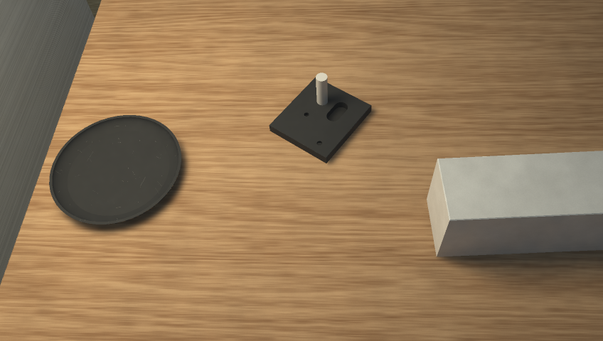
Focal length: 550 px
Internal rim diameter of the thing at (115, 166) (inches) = 6
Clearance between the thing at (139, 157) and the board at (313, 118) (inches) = 4
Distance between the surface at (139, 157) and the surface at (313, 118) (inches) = 9
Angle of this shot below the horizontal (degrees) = 56
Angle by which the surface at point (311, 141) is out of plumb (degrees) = 90
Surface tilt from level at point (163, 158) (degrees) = 0
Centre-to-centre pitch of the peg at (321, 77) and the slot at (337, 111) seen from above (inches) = 1
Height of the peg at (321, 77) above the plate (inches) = 2
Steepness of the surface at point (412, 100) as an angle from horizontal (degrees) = 0
